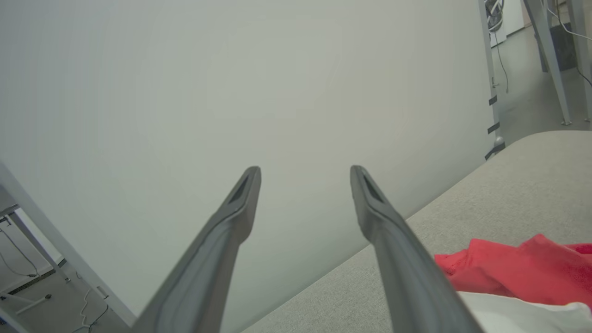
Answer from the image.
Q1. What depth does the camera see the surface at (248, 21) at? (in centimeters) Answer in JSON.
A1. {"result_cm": 44.8}

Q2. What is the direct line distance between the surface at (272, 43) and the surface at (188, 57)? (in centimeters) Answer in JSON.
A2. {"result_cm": 17.1}

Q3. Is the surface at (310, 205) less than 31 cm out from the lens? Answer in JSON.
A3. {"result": false}

